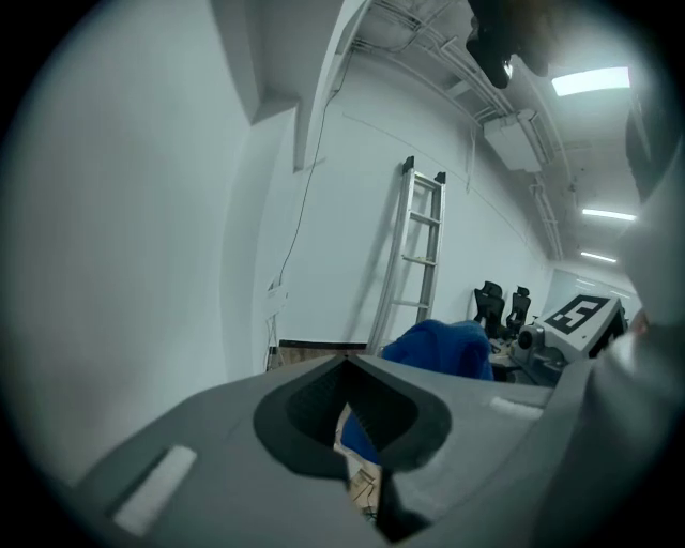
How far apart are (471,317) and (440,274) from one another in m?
1.168

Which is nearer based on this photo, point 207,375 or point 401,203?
point 207,375

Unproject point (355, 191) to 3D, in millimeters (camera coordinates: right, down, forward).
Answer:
(85, -670, 1204)

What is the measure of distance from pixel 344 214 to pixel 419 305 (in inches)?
37.08

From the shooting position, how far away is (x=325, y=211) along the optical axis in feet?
3.870

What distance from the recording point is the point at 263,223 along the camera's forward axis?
0.458 metres

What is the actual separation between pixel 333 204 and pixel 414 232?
80.8 cm

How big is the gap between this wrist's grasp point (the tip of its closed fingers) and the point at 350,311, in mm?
1365

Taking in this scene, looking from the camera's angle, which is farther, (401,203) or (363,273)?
(363,273)

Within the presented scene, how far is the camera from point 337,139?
1048 mm

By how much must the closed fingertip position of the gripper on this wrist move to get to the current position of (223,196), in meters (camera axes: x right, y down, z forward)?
(-0.338, -0.266, 0.241)

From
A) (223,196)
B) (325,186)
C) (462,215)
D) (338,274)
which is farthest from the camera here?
(462,215)

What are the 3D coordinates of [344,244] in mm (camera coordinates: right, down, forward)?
(-9, -245, 1289)

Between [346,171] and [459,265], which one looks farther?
[459,265]

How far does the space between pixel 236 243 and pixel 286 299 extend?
0.719 metres

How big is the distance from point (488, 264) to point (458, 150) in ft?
5.443

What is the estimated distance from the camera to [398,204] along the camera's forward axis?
1254 mm

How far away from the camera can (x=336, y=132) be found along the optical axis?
1.027 m

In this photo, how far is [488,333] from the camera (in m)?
1.744

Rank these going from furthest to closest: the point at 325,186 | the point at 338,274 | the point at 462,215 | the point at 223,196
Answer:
the point at 462,215 → the point at 338,274 → the point at 325,186 → the point at 223,196

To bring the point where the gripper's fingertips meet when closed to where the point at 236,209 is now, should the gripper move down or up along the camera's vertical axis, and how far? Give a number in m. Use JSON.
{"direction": "up", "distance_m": 0.246}

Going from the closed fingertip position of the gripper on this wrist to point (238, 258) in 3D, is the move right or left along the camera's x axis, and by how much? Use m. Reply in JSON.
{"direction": "left", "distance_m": 0.330}

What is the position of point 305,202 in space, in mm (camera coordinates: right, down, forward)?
(-293, -534, 1119)

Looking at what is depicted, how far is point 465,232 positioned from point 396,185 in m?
1.104

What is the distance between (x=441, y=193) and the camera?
1210mm

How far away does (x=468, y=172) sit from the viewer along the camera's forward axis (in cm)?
150.4

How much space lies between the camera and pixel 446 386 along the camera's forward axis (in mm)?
52
